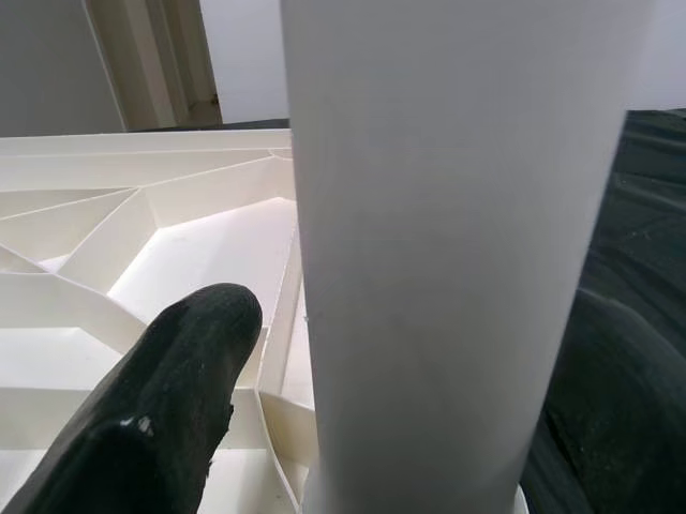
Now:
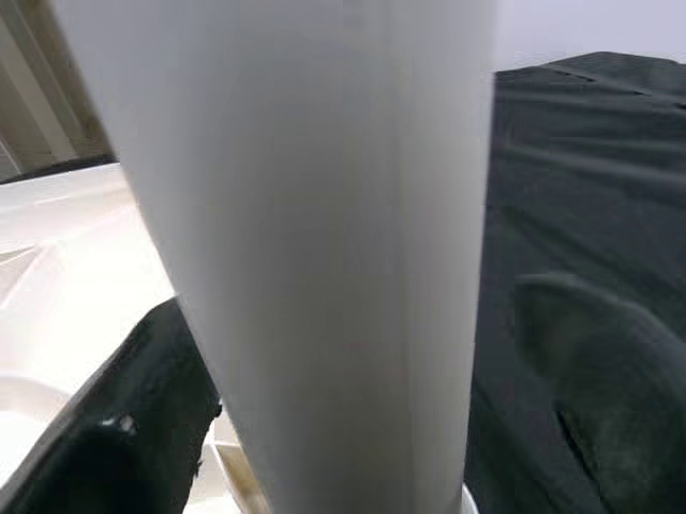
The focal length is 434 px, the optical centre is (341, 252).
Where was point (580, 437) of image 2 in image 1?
on the gripper
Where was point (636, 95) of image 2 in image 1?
out of view
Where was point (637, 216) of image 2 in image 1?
out of view
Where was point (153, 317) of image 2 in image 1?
on the gripper
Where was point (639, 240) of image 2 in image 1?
out of view
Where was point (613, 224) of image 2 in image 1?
out of view
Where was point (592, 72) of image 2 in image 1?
out of view
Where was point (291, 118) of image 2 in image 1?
out of view
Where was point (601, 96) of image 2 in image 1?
out of view
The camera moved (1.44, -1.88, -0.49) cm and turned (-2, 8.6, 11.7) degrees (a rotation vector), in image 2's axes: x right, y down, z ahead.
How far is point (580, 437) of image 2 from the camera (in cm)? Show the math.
Match in image 1: it moves with the camera, so can't triangulate
Depth by eye ≈ 7.2 cm
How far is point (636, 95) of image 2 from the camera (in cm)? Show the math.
Match in image 1: out of view, so can't triangulate
Depth by eye ≈ 39.5 cm
